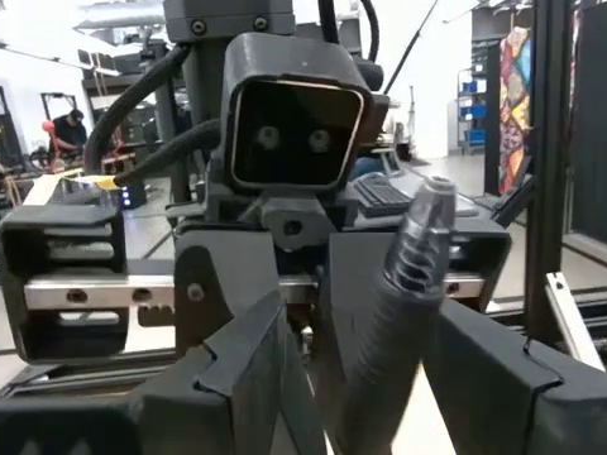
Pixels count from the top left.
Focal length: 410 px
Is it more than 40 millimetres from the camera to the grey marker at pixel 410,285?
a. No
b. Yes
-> b.
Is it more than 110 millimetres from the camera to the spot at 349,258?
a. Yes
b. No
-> a.
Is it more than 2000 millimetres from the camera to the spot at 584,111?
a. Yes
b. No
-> a.
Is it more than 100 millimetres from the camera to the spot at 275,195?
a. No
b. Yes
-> b.
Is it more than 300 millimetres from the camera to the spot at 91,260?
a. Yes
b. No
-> b.
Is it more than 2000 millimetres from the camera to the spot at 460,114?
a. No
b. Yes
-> b.
